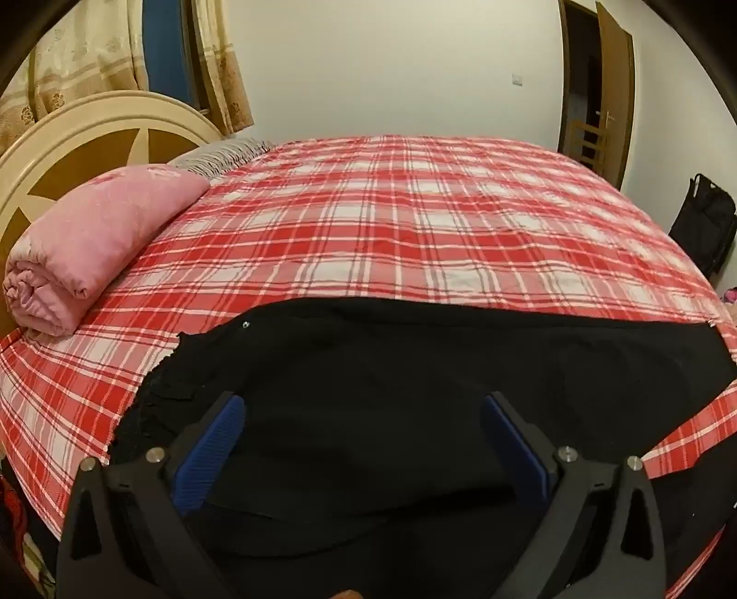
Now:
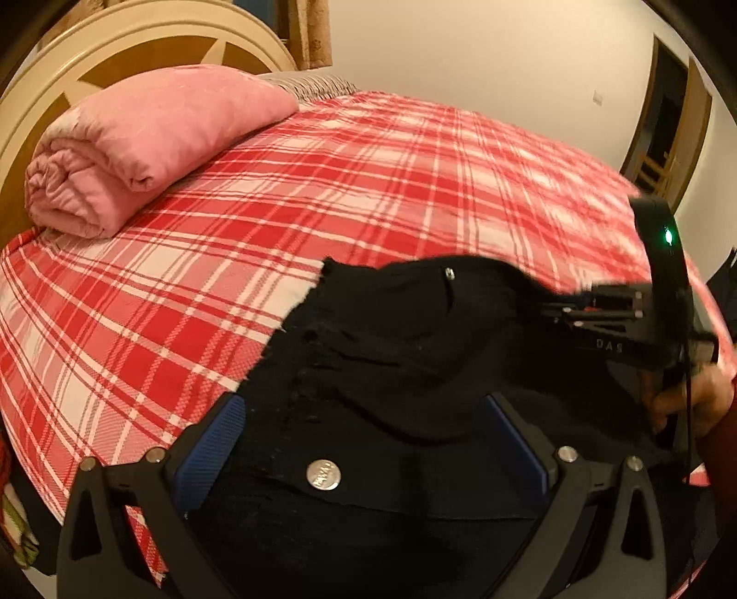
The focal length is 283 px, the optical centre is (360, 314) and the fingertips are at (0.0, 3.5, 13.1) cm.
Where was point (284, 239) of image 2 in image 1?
[166, 321]
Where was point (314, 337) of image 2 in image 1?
[151, 389]
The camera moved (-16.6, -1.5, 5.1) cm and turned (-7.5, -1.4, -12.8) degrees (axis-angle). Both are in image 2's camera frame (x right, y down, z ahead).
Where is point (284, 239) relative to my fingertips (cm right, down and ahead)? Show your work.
Match in image 1: (166, 321)
Lens distortion: too large to triangulate
Depth ≈ 26.1 cm
Right of the camera ≈ -7.3 cm
Down from the camera ≈ -7.3 cm
From the fingertips = (right, down, depth) - fingertips = (-7.3, -7.3, 26.1) - (0.0, 3.5, 13.1) = (-7.3, -10.8, 13.0) cm
Is that point where the fingertips would close? no
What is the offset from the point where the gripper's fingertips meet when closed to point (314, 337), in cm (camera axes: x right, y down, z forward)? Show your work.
Match in image 1: (151, 389)
Lens distortion: too large to triangulate
Depth ≈ 15.5 cm
Right of the camera = (x - centre x) * depth / focal length = (314 - 360) * 15.5 / 283 = -2.5 cm
Down from the camera = (y - centre y) * depth / focal length = (337 - 314) * 15.5 / 283 = 1.3 cm
From the fingertips = (right, down, depth) - fingertips = (-2.5, 1.3, 15.5) - (0.0, 3.5, 13.1) = (-2.5, -2.2, 2.4) cm
Is that point where the fingertips would close? no
